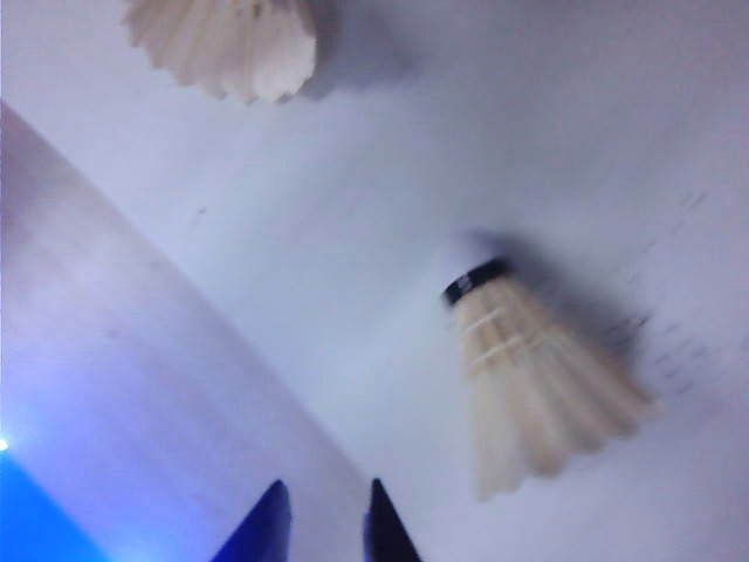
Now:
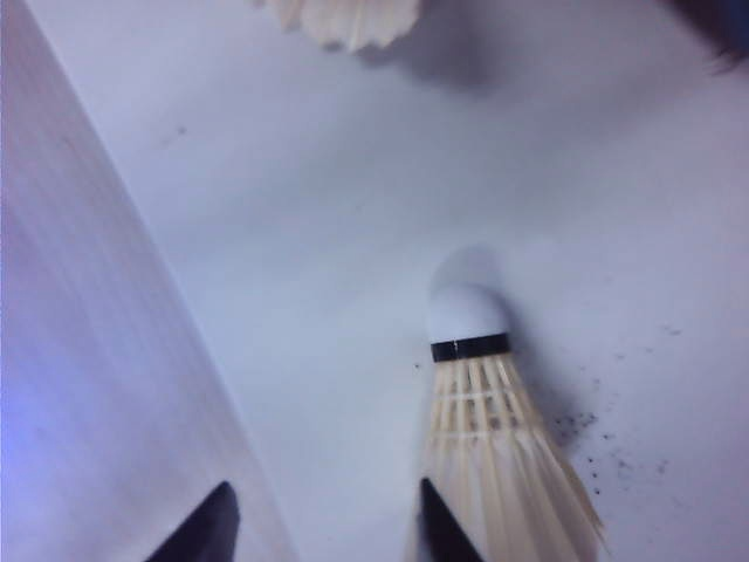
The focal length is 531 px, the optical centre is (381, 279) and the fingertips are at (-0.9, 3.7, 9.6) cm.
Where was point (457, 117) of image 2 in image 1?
[403, 103]
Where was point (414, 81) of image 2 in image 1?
[357, 92]
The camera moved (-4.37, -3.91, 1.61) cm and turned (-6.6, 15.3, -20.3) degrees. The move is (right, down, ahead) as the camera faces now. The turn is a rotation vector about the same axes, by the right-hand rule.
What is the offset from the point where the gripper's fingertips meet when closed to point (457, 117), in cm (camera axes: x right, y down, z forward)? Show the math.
In image 1: (403, 103)
Lens distortion: small
Corrected for the turn = (403, 103) rotated by (6.6, -15.3, 20.3) degrees = (335, 25)
Disparity in x = 335 − 457 = -122 px
Pixels from centre = 335 − 381 = -46 px
Depth = (focal length × move right − pixels from centre × move ahead) ÷ disparity = (531 × (-4.37) − (-46) × 1.61) ÷ (-122) = (-2320.47 − (-74.06)) ÷ (-122) = -2246.41 ÷ (-122) = 18.4 cm
Right of the camera = (x − centre x) × depth ÷ focal length = (457 − 381) × 18.4 ÷ 531 = 2.6 cm
Down from the camera = (y − centre y) × depth ÷ focal length = (117 − 279) × 18.4 ÷ 531 = -5.6 cm
From the fingertips = (right, down, depth) − fingertips = (2.6, -5.6, 18.4) − (-0.9, 3.7, 9.6) = (3.5, -9.3, 8.8) cm
If I closed now, would that point be between the fingertips? no
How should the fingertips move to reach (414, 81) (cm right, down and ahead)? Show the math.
In image 1: (357, 92)
Lens distortion: small
Corrected for the turn = (357, 92) rotated by (6.6, -15.3, 20.3) degrees = (293, -9)
Disparity in x = 293 − 414 = -121 px
Pixels from centre = 293 − 381 = -88 px
Depth = (focal length × move right − pixels from centre × move ahead) ÷ disparity = (531 × (-4.37) − (-88) × 1.61) ÷ (-121) = (-2320.47 − (-141.68)) ÷ (-121) = -2178.79 ÷ (-121) = 18.0 cm
Right of the camera = (x − centre x) × depth ÷ focal length = (414 − 381) × 18.0 ÷ 531 = 1.1 cm
Down from the camera = (y − centre y) × depth ÷ focal length = (81 − 279) × 18.0 ÷ 531 = -6.7 cm
From the fingertips = (right, down, depth) − fingertips = (1.1, -6.7, 18.0) − (-0.9, 3.7, 9.6) = (2.0, -10.4, 8.4) cm
If I closed now, would that point be between the fingertips? no
